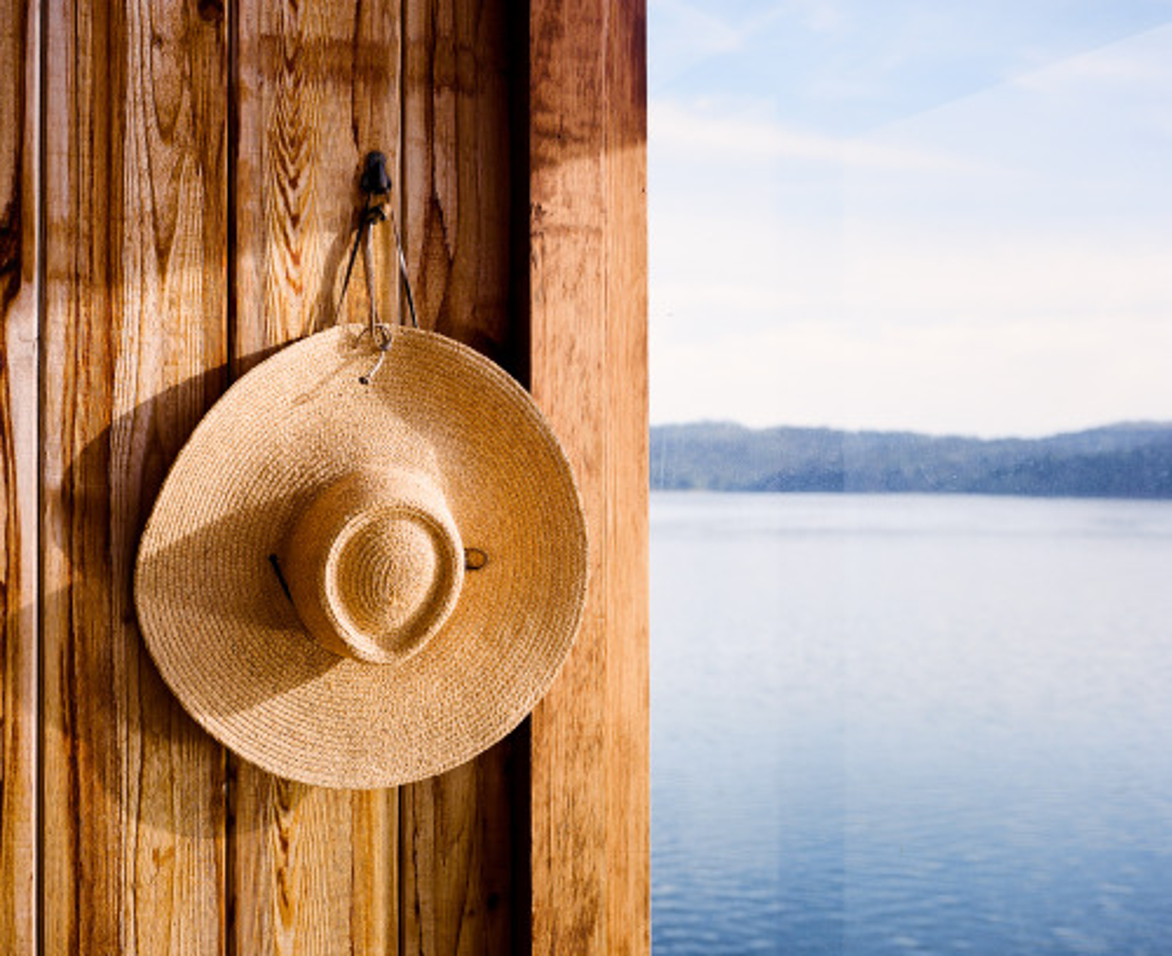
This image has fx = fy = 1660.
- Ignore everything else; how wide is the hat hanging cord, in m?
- 0.05 m.
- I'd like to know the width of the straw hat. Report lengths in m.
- 0.41 m.
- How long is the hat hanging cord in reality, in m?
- 0.21 m.
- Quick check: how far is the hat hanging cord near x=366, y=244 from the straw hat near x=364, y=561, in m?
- 0.33 m.
